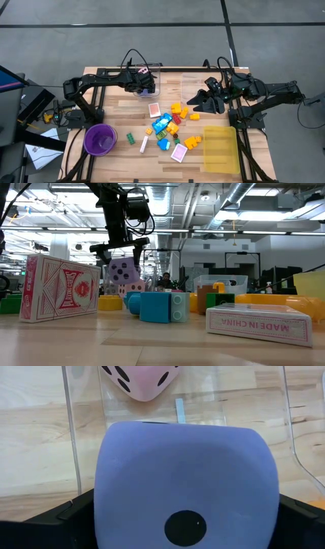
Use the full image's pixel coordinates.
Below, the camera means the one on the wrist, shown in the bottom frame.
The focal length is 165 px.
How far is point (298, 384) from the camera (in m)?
0.228
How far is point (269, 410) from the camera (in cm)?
22.2
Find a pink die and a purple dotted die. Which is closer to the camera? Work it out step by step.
Pink die: pixel (142, 378), depth ≈ 13.4 cm
Purple dotted die: pixel (185, 483), depth ≈ 6.2 cm
Compare the depths: 6.2 < 13.4
Closer: purple dotted die
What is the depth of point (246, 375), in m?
0.218
